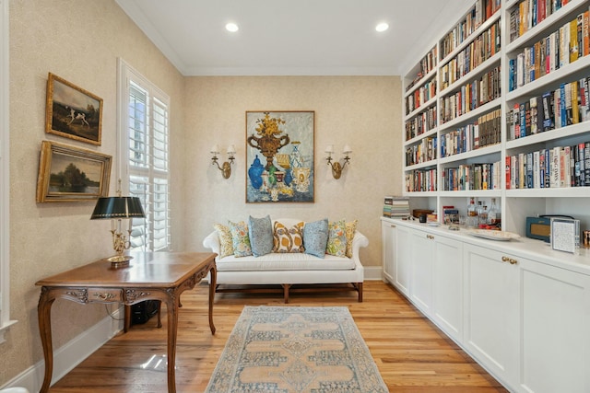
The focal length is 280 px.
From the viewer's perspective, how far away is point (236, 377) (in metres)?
1.97

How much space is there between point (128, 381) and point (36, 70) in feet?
7.11

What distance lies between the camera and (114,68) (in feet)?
8.46

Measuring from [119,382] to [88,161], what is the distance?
5.37ft

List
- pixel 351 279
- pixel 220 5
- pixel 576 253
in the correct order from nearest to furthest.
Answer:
pixel 576 253, pixel 220 5, pixel 351 279

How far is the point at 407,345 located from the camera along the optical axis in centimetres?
241

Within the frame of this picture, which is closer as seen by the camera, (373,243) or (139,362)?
(139,362)

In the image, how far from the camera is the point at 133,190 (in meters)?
2.85

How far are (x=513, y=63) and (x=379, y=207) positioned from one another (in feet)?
8.04

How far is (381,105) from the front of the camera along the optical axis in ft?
13.9

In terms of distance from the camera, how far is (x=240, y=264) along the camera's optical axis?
3.41 m

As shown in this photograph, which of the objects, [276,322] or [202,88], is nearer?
[276,322]

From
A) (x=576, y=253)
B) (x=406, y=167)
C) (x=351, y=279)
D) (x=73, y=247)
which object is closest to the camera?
(x=576, y=253)

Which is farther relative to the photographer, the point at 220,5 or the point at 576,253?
the point at 220,5

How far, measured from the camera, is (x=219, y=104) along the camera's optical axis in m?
4.22

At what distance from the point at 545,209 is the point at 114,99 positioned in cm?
377

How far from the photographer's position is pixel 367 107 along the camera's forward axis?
424cm

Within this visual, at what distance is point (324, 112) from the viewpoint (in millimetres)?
4242

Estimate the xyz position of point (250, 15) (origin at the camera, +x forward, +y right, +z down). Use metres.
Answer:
(2.94, -0.47, -1.91)

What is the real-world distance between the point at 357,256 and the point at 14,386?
3.10 m

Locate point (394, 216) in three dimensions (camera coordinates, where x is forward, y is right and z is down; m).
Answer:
(3.86, 1.37, 0.28)

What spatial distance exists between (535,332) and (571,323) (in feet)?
0.82

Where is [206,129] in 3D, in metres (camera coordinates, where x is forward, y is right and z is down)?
(4.24, -1.35, -1.02)
